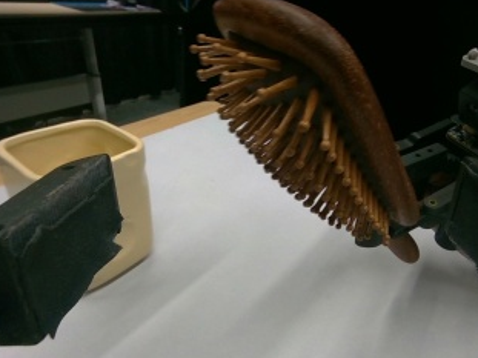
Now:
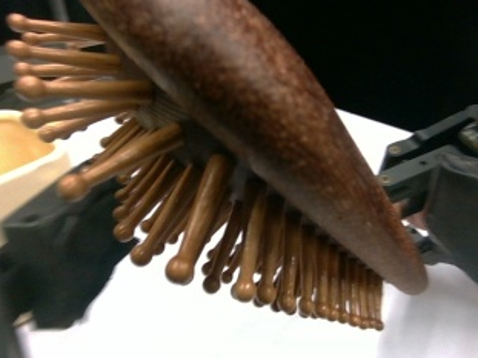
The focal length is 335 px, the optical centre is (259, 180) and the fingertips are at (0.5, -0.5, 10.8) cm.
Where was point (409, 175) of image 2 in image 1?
[408, 164]
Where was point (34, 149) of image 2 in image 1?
[110, 150]
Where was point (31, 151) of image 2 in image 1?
[107, 151]
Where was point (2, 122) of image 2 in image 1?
[88, 128]
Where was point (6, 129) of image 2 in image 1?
[90, 135]
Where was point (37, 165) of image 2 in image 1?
[126, 154]
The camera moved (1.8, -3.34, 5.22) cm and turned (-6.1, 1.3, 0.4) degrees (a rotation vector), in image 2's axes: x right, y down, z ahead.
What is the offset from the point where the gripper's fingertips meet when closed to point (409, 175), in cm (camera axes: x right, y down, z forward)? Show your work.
In image 1: (408, 164)
Lens distortion: small
With the camera's turn undone = (408, 164) rotated by (6.1, -1.3, -0.4) degrees = (400, 127)
Shift in y = 127 - 175 = -48 px
Pixels from centre = 127 - 180 = -53 px
Depth = (focal length * move down - pixels from centre * move ahead) / shift = (335 * (-3.34) - (-53) * 5.22) / (-48) = (-1118.9 - (-276.66)) / (-48) = -842.24 / (-48) = 17.5 cm
Right of the camera = (x - centre x) * depth / focal length = (409 - 259) * 17.5 / 335 = 7.8 cm
Down from the camera = (y - centre y) * depth / focal length = (175 - 180) * 17.5 / 335 = -0.3 cm
From the fingertips = (right, down, depth) - fingertips = (7.8, -0.3, 17.5) - (0.5, -0.5, 10.8) = (7.3, 0.2, 6.7) cm
Would the fingertips close on that exact spot? no
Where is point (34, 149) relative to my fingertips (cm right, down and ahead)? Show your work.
In image 1: (110, 150)
Lens distortion: small
With the camera's turn undone = (110, 150) rotated by (6.1, -1.3, -0.4) degrees = (98, 114)
Shift in x = 98 - 34 = 64 px
Pixels from centre = 98 - 259 = -161 px
Depth = (focal length * move right - pixels from centre * move ahead) / shift = (335 * 1.8 - (-161) * 5.22) / 64 = (603 - (-840.42)) / 64 = 1443.42 / 64 = 22.6 cm
Right of the camera ~ -15.4 cm
Down from the camera ~ -2.1 cm
From the fingertips = (right, down, depth) - fingertips = (-15.4, -2.1, 22.6) - (0.5, -0.5, 10.8) = (-15.9, -1.6, 11.8) cm
Would the fingertips close on that exact spot? no
